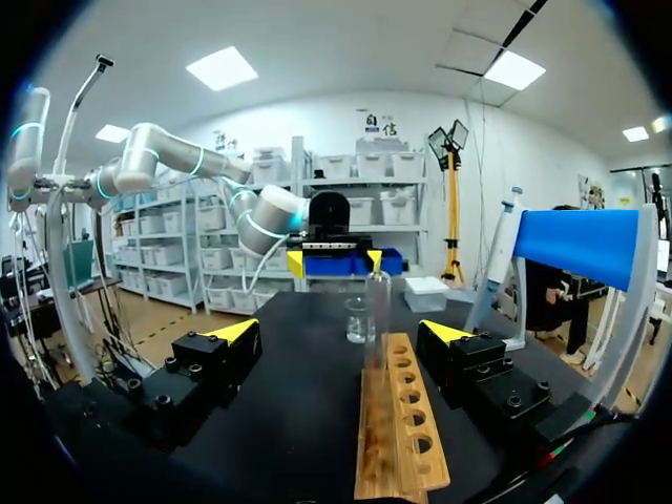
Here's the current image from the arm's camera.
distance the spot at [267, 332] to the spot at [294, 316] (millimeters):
108
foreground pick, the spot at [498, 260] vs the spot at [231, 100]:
spot at [498, 260]
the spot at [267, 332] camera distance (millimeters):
472
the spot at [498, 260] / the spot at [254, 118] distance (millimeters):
3019
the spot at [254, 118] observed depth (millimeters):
2383
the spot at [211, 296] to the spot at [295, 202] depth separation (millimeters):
1588
